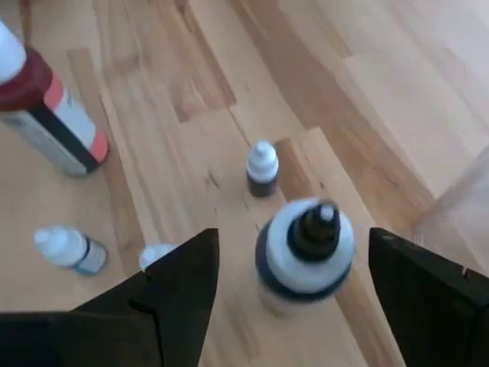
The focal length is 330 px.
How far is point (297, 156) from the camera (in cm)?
21.8
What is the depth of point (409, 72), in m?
0.250
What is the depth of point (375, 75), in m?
0.248
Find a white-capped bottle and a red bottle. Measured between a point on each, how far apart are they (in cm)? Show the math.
White-capped bottle: at (73, 253), depth ≈ 15.7 cm
Red bottle: at (10, 82), depth ≈ 13.7 cm
Gap across the image ≈ 7.8 cm
Depth gap = 15.7 − 13.7 = 2.0 cm
Distance = √(gap across the image² + depth gap²) = √(7.8² + 2.0²) = 8.1 cm
